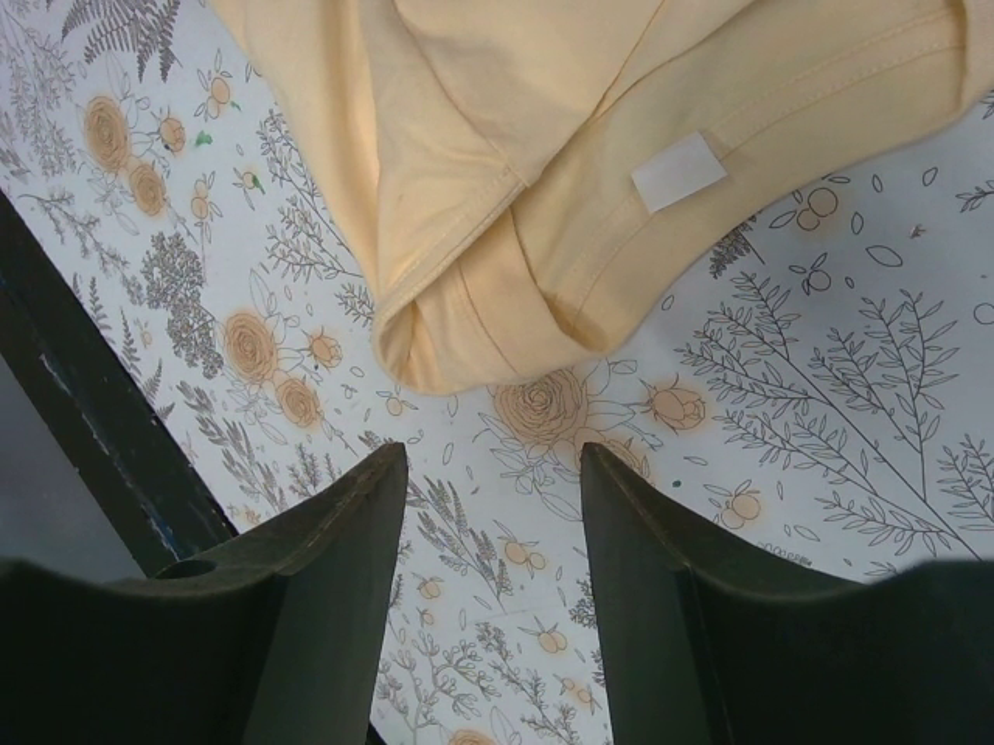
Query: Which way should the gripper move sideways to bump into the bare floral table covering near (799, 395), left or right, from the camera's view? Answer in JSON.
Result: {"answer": "right"}
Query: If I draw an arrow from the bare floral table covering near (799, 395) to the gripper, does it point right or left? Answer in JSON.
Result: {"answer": "left"}
